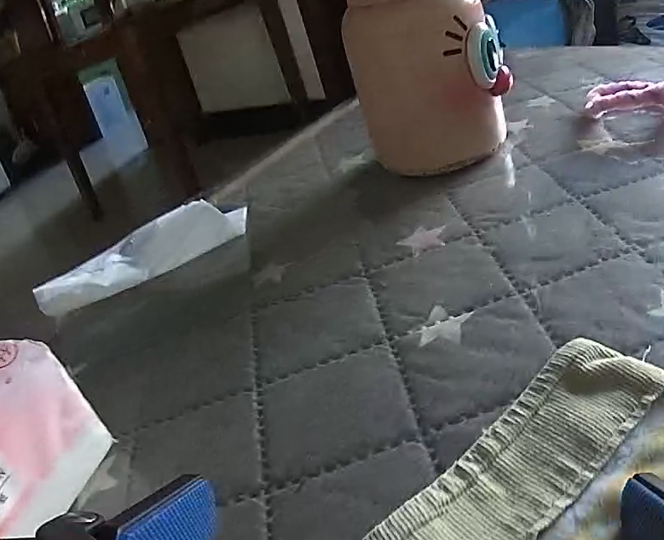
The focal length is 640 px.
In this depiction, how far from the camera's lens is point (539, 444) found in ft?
0.534

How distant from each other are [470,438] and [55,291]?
0.274m

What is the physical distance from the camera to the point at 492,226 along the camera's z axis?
292mm

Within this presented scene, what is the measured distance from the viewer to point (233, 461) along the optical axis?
0.695 feet

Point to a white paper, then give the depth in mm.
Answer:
[141,258], 377 mm

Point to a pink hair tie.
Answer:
(640, 99)

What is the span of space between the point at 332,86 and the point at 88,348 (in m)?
2.479

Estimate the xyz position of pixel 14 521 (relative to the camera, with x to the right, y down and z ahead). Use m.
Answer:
(-0.113, 0.083, 0.188)

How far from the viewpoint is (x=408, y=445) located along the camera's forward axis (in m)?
0.193

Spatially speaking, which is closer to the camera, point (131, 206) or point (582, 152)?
point (582, 152)

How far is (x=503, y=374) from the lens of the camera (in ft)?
0.677

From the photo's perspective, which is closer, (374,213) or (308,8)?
(374,213)

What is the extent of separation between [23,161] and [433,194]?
4481 millimetres

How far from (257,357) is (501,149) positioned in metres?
0.202

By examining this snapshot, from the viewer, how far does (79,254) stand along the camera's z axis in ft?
8.012

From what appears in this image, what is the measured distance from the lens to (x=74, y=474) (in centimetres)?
21.4

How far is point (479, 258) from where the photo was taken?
271 mm

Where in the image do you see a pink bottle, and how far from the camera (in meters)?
(418, 43), 0.322 meters

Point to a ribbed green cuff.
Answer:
[524, 471]

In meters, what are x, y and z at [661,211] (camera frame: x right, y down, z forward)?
(0.148, -0.029, 0.260)

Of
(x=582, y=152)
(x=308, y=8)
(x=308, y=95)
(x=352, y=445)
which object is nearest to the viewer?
(x=352, y=445)
